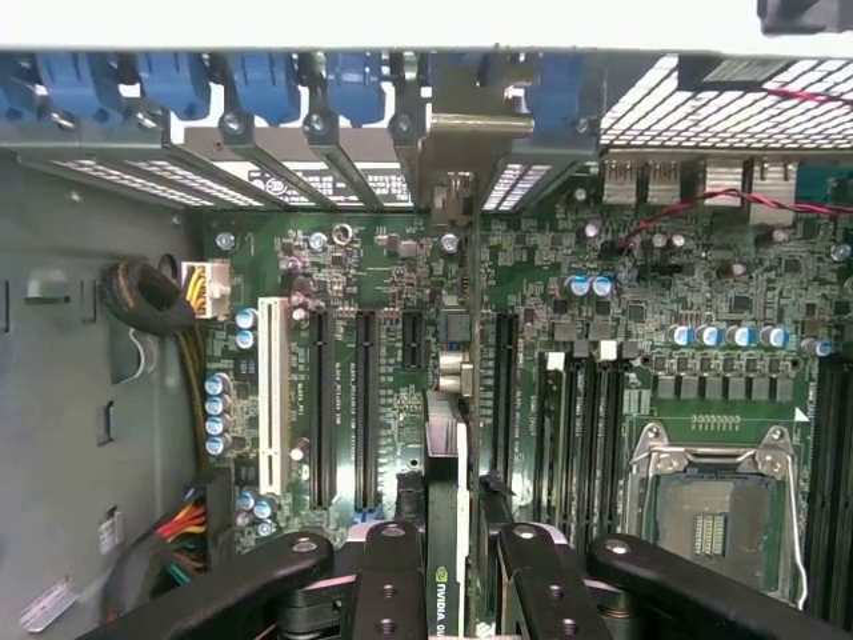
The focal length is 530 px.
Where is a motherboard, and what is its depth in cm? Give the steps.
Position in the image: (632, 380)
Opposite edges: (208, 431), (817, 394)
Size in pixels = sqrt((817 - 208)**2 + (431 - 394)**2) = 610 px
Physical size ~ 27.1 cm
Distance from the camera = focal length * physical size / size in pixels = 530 * 27.1 / 610 = 23.5 cm
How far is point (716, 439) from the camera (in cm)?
23.4
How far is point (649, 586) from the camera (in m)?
0.091
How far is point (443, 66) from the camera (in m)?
0.110
